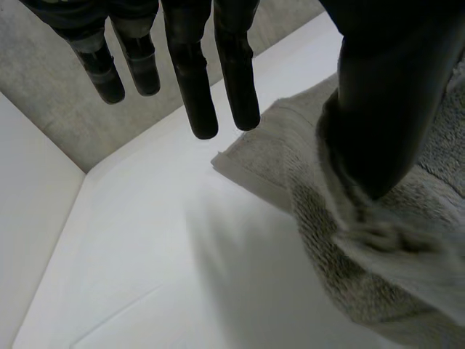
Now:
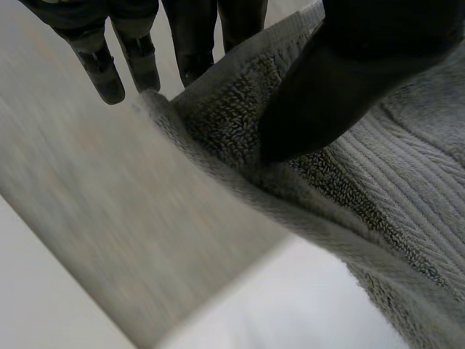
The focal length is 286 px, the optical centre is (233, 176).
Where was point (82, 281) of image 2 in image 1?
[16, 102]
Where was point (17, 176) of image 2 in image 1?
out of view
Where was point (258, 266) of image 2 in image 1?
[177, 106]
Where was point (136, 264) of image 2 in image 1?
[66, 92]
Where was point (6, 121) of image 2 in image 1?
out of view
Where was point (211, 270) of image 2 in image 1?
[136, 105]
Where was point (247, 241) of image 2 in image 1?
[168, 83]
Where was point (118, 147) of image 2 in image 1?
out of view
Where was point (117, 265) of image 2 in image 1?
[48, 92]
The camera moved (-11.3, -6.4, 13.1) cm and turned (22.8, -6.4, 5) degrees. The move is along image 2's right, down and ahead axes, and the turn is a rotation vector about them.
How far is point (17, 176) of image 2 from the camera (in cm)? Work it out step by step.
Match in image 1: out of view, so can't triangulate
Depth ~ 51.7 cm
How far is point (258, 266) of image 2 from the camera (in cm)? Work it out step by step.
Match in image 1: (177, 106)
Lens distortion: small
Corrected for the turn = (177, 106) rotated by (-22.8, 6.4, -5) degrees = (210, 225)
Shift in x = 210 - 258 = -48 px
Pixels from centre = 210 - 233 = -23 px
Depth = (focal length * move right - pixels from centre * move ahead) / shift = (286 * (-11.3) - (-23) * 13.1) / (-48) = (-3231.8 - (-301.3)) / (-48) = -2930.5 / (-48) = 61.1 cm
